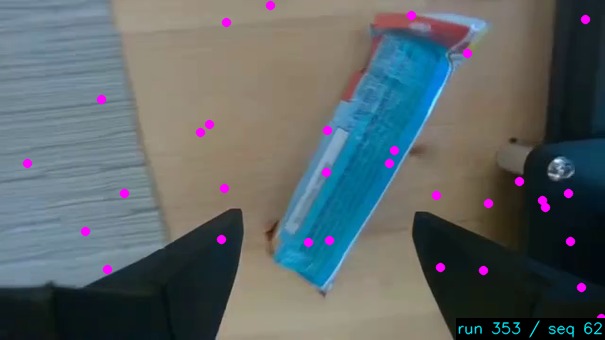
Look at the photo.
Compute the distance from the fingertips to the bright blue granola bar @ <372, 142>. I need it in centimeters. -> 3.3 centimeters
